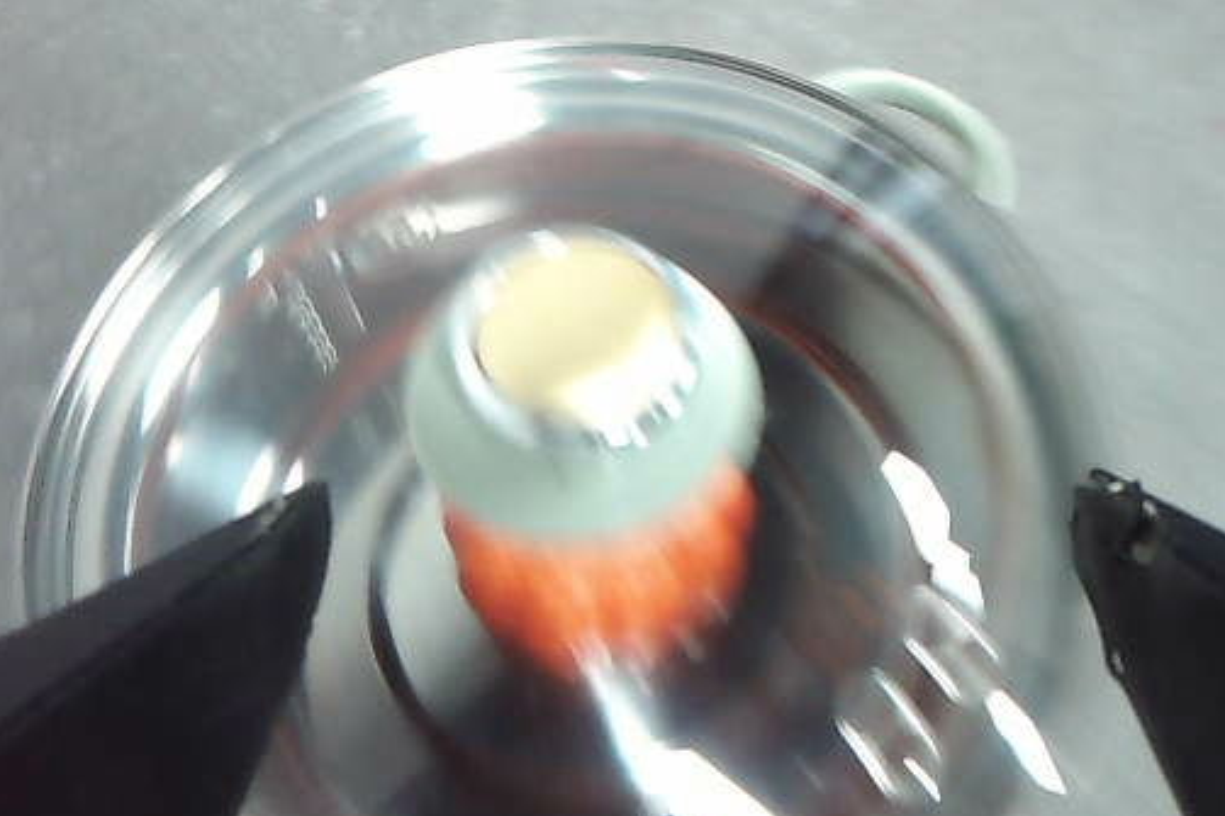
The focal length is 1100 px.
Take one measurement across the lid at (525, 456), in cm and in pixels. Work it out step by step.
Actual size ≈ 24.8 cm
Edge pixels: (35, 456), (1084, 456)
Apparent size = 1084 - 35 = 1049 px
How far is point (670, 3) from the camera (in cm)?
50.9
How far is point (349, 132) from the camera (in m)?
0.297
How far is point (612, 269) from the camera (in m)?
0.218
